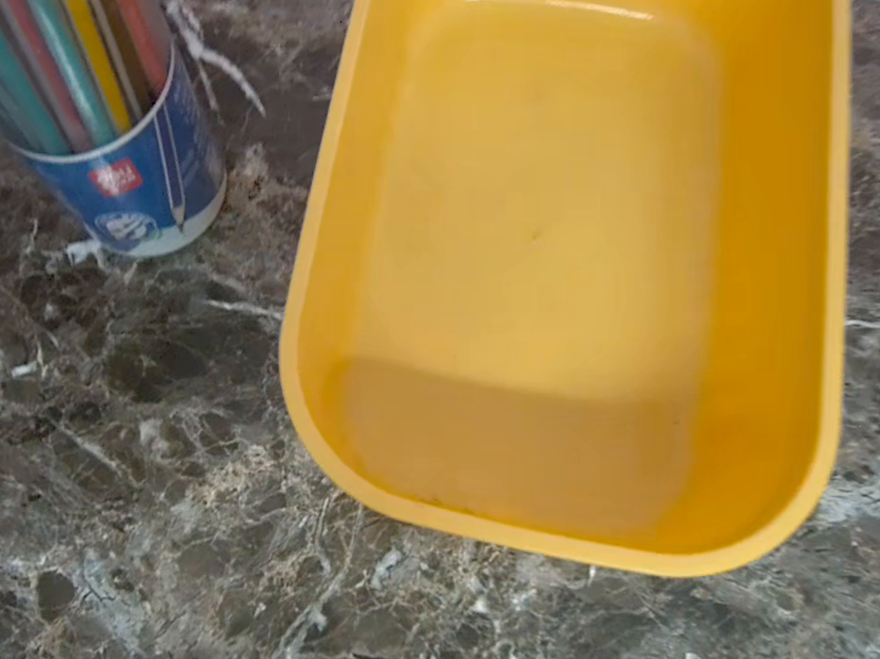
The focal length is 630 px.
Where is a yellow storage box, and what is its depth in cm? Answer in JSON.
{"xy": [557, 222], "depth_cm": 27.0}
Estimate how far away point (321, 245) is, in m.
0.205
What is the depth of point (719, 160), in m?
0.270
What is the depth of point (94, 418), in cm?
26.2
